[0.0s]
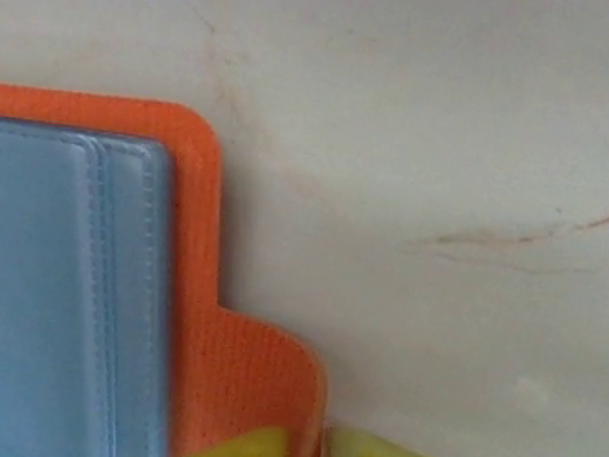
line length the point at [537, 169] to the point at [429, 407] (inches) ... 1.6
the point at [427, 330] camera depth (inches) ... 4.0
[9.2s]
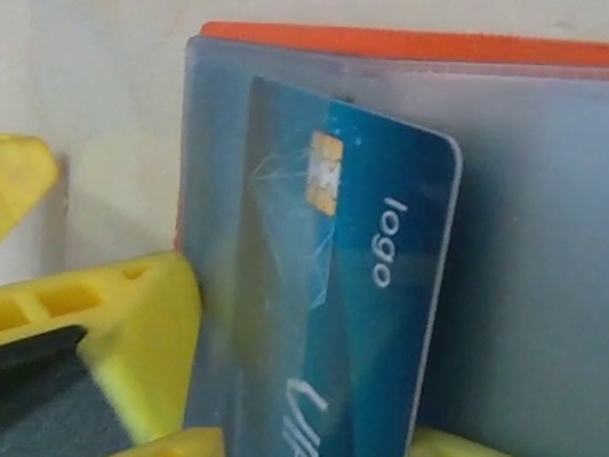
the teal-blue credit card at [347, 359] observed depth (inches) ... 3.5
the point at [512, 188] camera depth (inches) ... 3.1
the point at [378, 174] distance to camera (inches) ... 3.3
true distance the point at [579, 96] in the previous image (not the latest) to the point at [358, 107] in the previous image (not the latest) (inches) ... 1.2
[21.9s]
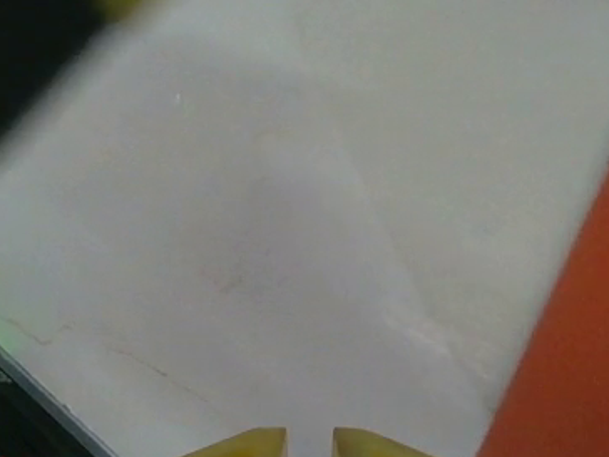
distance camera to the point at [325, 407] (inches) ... 9.0
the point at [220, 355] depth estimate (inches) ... 10.0
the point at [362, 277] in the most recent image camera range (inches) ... 8.4
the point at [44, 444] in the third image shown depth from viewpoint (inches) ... 12.5
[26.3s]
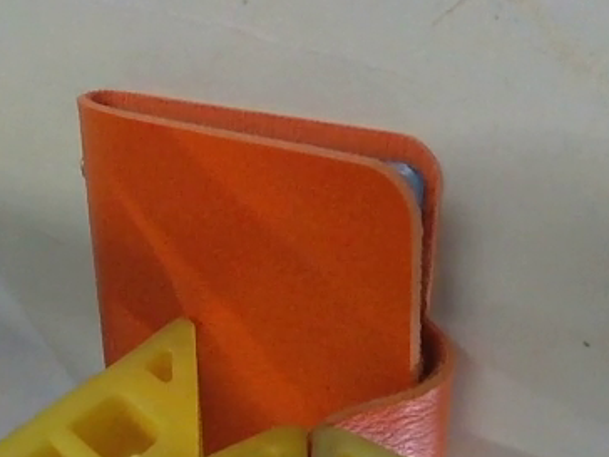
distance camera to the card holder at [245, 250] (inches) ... 4.4
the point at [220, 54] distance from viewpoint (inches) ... 4.5
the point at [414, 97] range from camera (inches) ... 3.9
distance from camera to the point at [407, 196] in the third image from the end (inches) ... 3.1
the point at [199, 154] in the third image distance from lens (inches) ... 9.8
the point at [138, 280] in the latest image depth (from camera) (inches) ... 5.1
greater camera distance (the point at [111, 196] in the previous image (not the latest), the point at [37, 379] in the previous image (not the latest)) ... point at [37, 379] in the previous image (not the latest)
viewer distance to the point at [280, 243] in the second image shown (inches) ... 4.1
